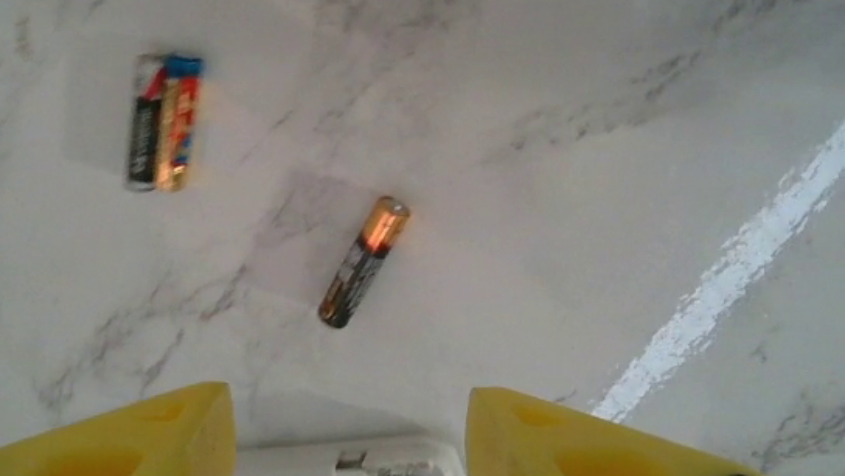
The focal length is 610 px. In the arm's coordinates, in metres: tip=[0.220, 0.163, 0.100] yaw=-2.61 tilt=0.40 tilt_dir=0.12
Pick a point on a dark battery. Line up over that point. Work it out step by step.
Dark battery: at (149, 70)
Where the gripper would land: (465, 234)
Error right in the image ~ -0.096 m
Error up in the image ~ 0.042 m
Image right, in the arm's axes = (cos(yaw), sin(yaw)) = (cos(-2.61), sin(-2.61)) = (-0.862, -0.507)
Image up, in the arm's axes = (-sin(yaw), cos(yaw)) = (0.507, -0.862)
Move = error right * image right + error up * image up = -0.096 * (-0.862, -0.507) + 0.042 * (0.507, -0.862) = (0.104, 0.012) m
Goal = tip + move = (0.220, 0.163) + (0.104, 0.012) = (0.324, 0.175) m
Length of the move = sqrt(0.104**2 + 0.012**2) = 0.105 m
Lined up before moving (within 0.02 m)? 0.105 >= 0.02, so no
